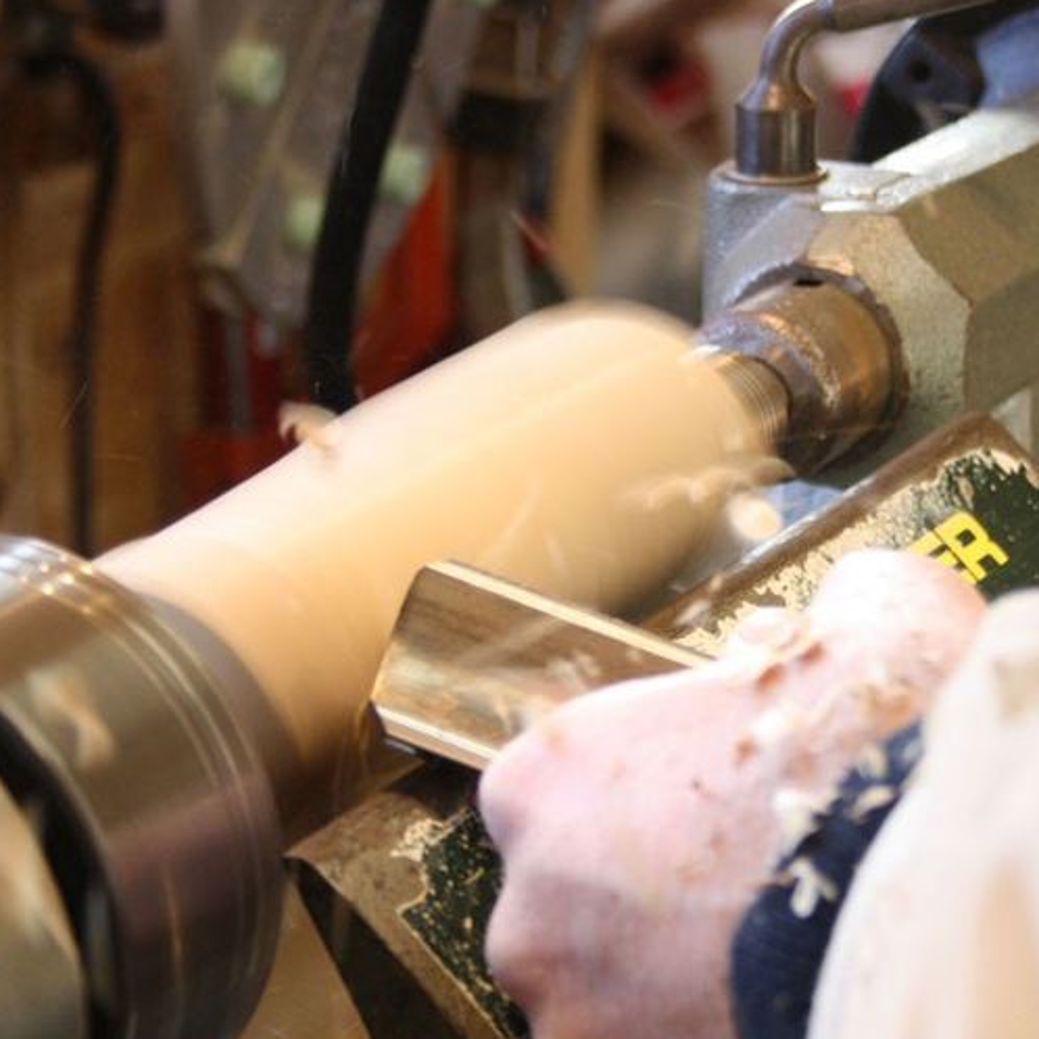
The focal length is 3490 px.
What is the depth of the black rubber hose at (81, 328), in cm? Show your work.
Endpoints: (46, 46), (94, 548)
Real size ≈ 19.4 cm
Size in the image = sqrt((94 - 46)^2 + (548 - 46)^2) = 504 px
Distance = focal length * real size / size in the image = 3490 * 19.4 / 504 = 134.3 cm
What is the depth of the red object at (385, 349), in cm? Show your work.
Endpoints: (445, 152), (186, 505)
Real size ≈ 17.9 cm
Size in the image = sqrt((445 - 186)^2 + (505 - 152)^2) = 438 px
Distance = focal length * real size / size in the image = 3490 * 17.9 / 438 = 142.6 cm
